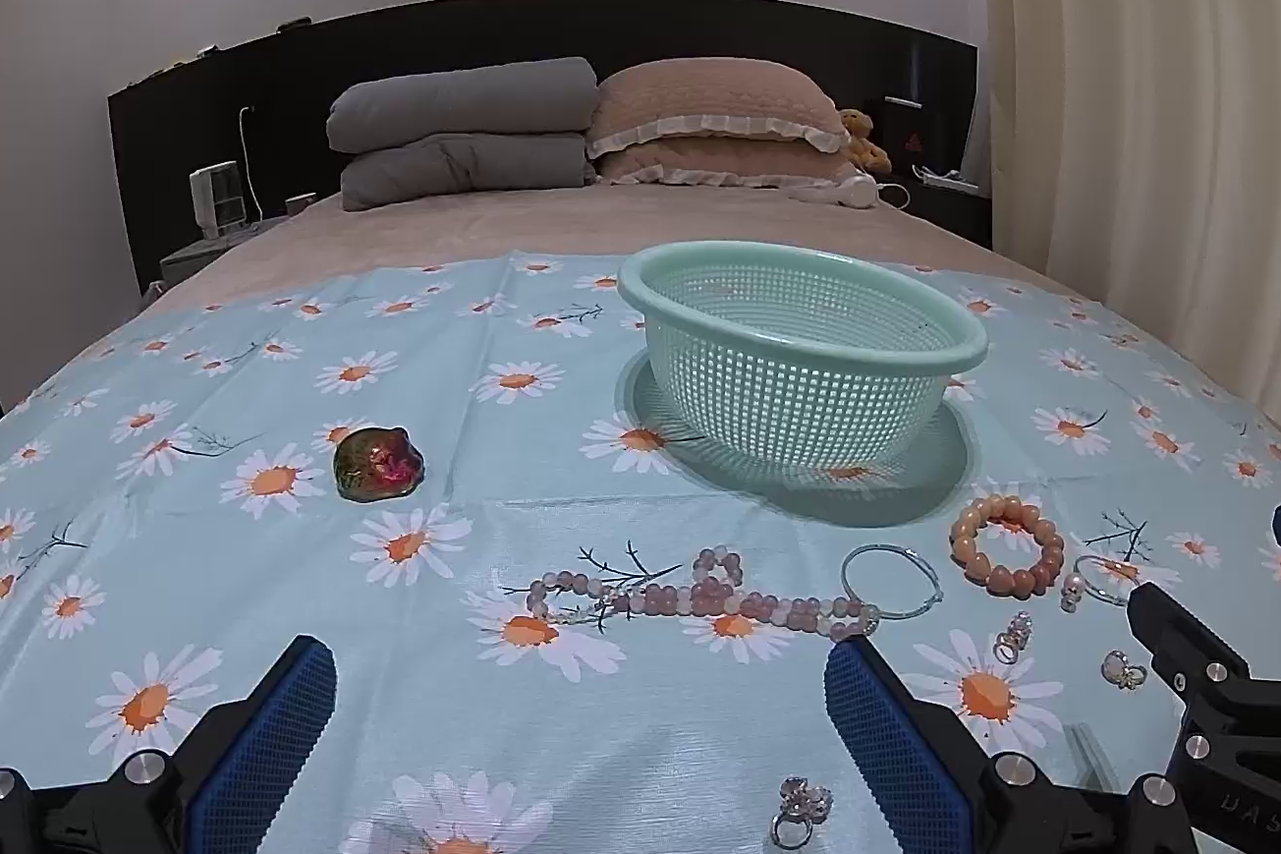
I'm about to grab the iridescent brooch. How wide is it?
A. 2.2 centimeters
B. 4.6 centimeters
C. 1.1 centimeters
B. 4.6 centimeters
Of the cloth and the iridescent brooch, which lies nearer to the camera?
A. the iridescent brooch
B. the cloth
B. the cloth
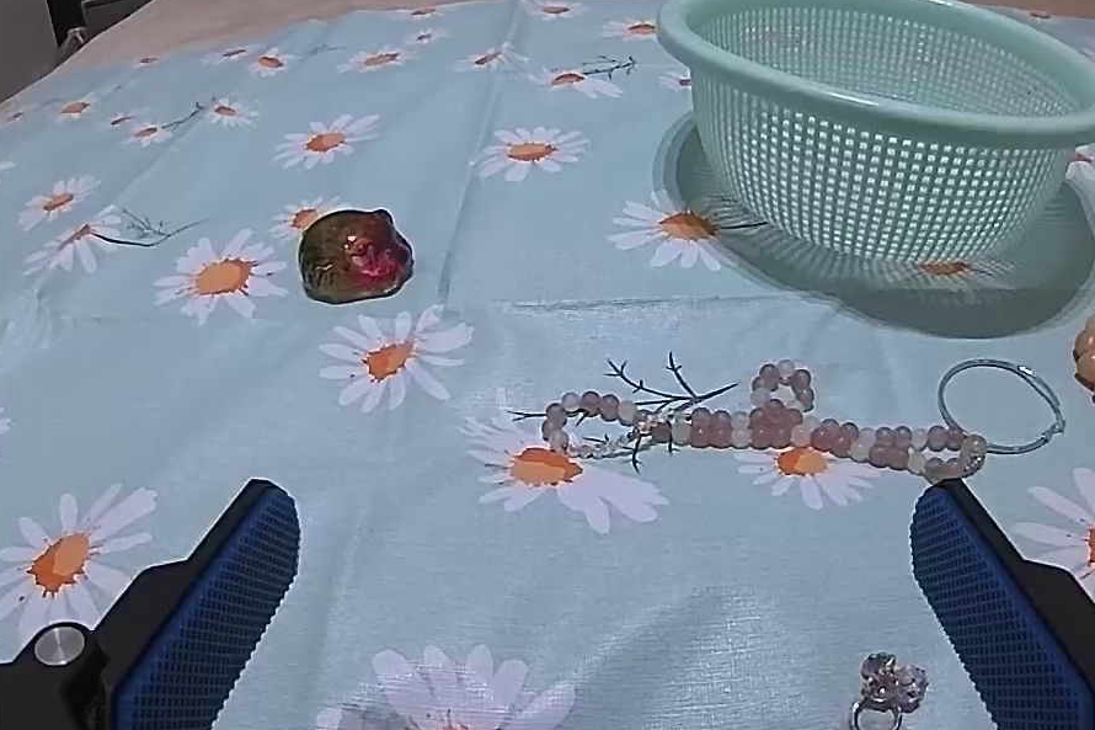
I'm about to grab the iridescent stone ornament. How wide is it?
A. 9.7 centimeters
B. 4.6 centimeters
B. 4.6 centimeters
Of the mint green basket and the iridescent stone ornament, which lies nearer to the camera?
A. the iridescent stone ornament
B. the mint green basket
A. the iridescent stone ornament
